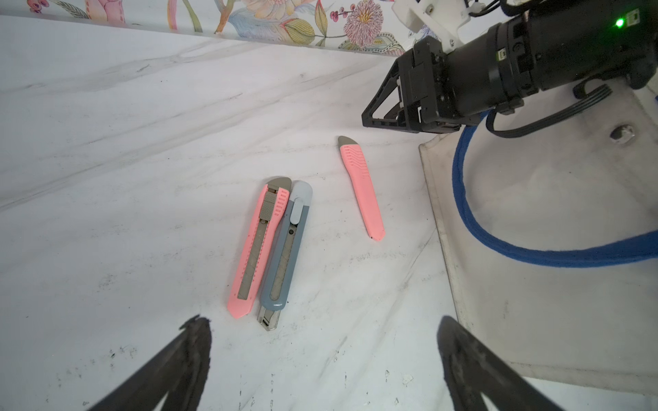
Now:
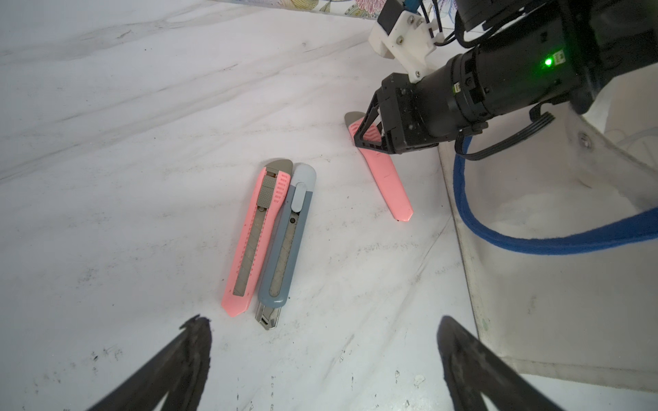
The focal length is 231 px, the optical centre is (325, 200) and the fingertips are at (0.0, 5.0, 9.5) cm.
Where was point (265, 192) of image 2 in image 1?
[266, 206]
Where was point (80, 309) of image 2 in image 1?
[99, 311]
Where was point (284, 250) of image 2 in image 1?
[283, 258]
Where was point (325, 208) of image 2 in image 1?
[320, 221]
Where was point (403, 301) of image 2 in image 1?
[392, 306]
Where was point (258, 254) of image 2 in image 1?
[260, 262]
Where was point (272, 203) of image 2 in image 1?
[273, 216]
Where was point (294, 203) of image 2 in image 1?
[293, 216]
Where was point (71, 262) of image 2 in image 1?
[92, 269]
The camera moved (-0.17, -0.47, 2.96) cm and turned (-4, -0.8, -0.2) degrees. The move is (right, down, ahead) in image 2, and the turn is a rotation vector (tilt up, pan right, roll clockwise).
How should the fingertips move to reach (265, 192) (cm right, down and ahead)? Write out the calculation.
Same point in image 1: (266, 206)
Lens distortion: small
Corrected for the turn = (266, 206) rotated by (4, 0.8, 0.2) degrees = (269, 190)
Disparity in x = 269 - 265 = 4 px, too small to triangulate
Depth ≈ 24.4 cm
Right of the camera = (x - centre x) * depth / focal length = (265 - 325) * 24.4 / 231 = -6.3 cm
Down from the camera = (y - centre y) * depth / focal length = (192 - 200) * 24.4 / 231 = -0.8 cm
From the fingertips = (right, down, depth) - fingertips = (-6.3, -0.8, 24.4) - (0.0, 5.0, 9.5) = (-6.3, -5.8, 14.9) cm
Would closing now pinch that exact spot? no
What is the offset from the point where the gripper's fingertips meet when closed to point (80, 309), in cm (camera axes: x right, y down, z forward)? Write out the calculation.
Same point in image 1: (99, 311)
Lens distortion: small
Corrected for the turn = (99, 311) rotated by (4, 0.8, 0.2) degrees = (111, 290)
Disparity in x = 111 - 80 = 31 px
Pixels from centre = 111 - 325 = -214 px
Depth = (focal length * move right - pixels from centre * move ahead) / disparity = (231 * (-0.17) - (-214) * 2.96) / 31 = (-39.27 - (-633.44)) / 31 = 594.17 / 31 = 19.2 cm
Right of the camera ≈ -20.5 cm
Down from the camera ≈ 8.5 cm
From the fingertips = (right, down, depth) - fingertips = (-20.5, 8.5, 19.2) - (0.0, 5.0, 9.5) = (-20.5, 3.5, 9.7) cm
Would closing now pinch that exact spot? no
